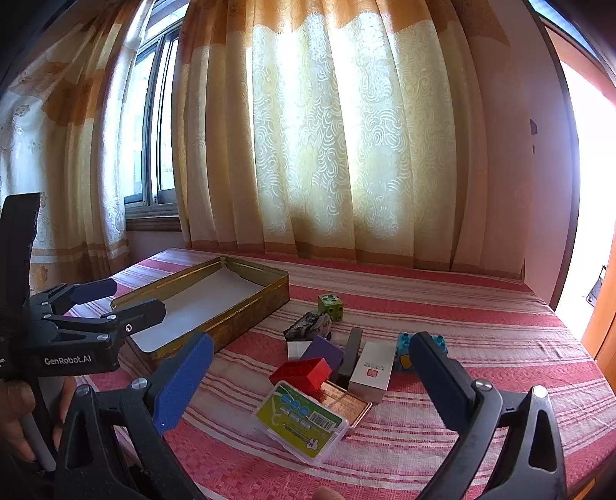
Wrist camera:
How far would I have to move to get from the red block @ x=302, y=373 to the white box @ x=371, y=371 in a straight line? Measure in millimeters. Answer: 79 millimeters.
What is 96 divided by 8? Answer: Twelve
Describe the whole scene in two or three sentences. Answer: A pile of small boxes and packages sits on a red and white striped cloth, beside a shallow gold-coloured box with a pale inside. Black grippers reach in from the edges, and a hand is holding one of them at the left. Behind, patterned cream and orange curtains hang by a window, with daylight coming through.
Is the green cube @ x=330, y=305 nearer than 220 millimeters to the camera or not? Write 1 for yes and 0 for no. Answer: 0
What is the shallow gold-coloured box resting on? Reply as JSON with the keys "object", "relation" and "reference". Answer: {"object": "shallow gold-coloured box", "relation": "on", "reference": "striped cloth"}
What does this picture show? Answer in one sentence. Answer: It shows robot-style grippers around a heap of small packaged items and an open shallow box on a striped cloth, in front of curtains.
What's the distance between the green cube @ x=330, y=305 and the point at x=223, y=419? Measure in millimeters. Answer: 227 millimeters.
